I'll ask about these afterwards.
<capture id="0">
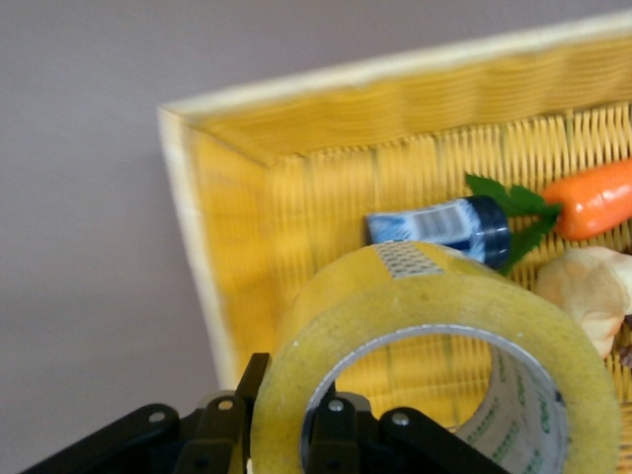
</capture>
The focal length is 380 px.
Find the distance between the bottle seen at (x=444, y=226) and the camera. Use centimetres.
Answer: ~21.7 cm.
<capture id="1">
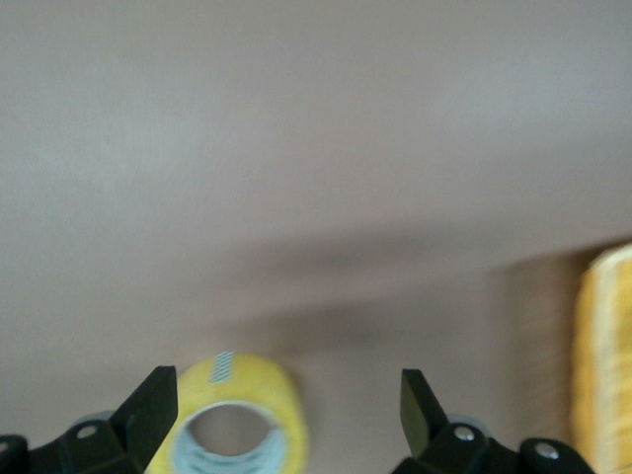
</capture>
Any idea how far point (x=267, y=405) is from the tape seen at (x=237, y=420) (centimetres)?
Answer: ~7.2 cm.
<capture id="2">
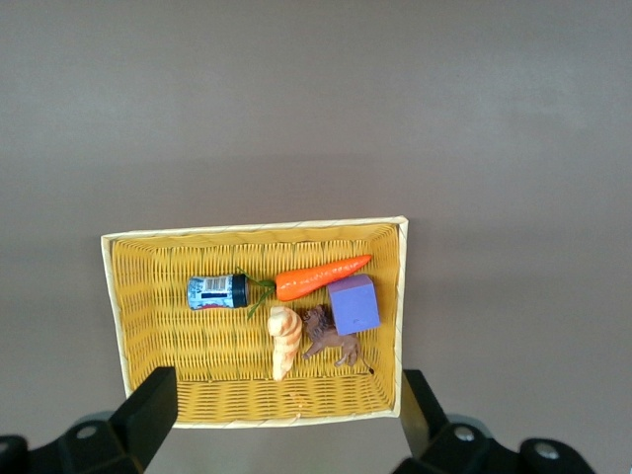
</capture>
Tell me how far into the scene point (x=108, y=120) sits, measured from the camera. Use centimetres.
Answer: ~50.8 cm.
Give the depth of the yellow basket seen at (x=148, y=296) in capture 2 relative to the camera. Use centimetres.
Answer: ~55.0 cm.
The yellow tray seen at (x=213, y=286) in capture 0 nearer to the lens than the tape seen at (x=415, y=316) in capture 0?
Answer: No.
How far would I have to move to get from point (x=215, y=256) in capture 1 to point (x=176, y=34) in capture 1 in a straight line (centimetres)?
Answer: ~16.9 cm.
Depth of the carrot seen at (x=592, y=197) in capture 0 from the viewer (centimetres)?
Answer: ~22.4 cm.
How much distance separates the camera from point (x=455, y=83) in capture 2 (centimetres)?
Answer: ~51.8 cm.
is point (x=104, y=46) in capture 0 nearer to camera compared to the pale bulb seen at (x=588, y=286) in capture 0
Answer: No.
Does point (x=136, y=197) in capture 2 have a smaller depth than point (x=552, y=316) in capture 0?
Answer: No.
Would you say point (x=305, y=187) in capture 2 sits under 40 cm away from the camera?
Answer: No.
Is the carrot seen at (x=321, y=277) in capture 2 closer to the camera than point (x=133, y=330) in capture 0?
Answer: No.
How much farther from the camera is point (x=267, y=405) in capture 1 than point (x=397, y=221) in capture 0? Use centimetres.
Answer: 4.4 cm.
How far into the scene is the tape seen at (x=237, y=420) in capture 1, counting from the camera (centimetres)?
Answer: ~31.9 cm.
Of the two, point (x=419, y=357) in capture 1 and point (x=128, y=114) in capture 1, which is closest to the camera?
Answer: Point (x=128, y=114) in capture 1.
